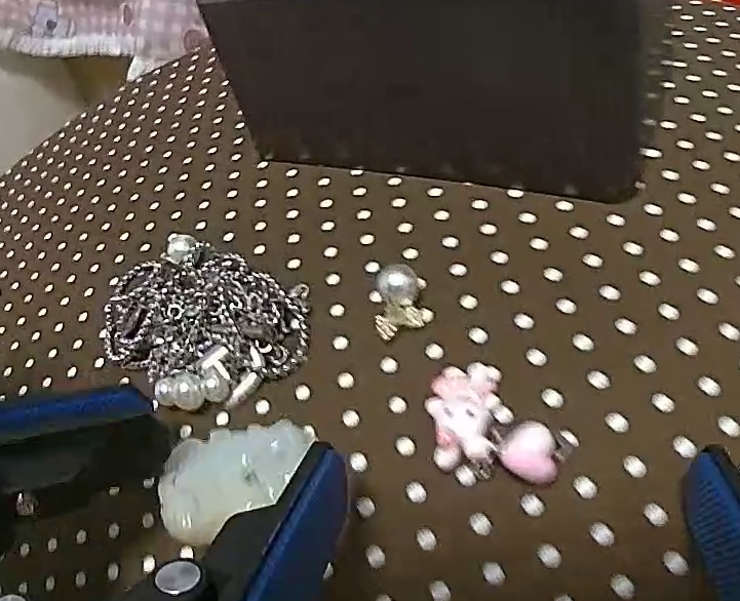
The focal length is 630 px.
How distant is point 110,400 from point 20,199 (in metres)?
0.207

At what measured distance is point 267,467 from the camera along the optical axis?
0.466 ft

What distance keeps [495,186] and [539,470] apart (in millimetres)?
99

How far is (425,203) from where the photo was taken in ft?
0.643

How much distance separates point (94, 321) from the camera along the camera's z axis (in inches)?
8.15

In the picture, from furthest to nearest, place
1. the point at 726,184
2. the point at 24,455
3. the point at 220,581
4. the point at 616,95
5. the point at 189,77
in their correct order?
the point at 189,77, the point at 726,184, the point at 616,95, the point at 24,455, the point at 220,581

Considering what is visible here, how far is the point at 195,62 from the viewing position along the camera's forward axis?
12.83 inches

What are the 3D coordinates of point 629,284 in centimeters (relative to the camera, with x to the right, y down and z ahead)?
(6.7, -0.4, 15.5)

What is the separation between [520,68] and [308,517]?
120 mm

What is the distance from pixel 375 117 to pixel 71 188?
0.168 metres

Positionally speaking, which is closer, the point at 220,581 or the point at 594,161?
the point at 220,581

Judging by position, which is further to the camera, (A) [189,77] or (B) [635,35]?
(A) [189,77]

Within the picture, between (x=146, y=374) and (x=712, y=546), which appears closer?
(x=712, y=546)

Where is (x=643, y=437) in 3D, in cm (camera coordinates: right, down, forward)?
(5.9, 3.1, 12.8)

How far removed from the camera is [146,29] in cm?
70.4

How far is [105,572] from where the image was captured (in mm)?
145

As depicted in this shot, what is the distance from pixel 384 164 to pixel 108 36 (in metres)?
0.857

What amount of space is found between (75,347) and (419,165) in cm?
13.3

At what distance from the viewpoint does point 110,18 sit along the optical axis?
0.854m

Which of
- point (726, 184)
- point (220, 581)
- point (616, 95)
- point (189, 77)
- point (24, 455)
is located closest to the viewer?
point (220, 581)

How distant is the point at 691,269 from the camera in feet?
0.503

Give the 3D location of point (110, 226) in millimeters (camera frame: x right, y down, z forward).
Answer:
(-107, -29, 243)

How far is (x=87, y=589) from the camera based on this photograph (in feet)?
0.469
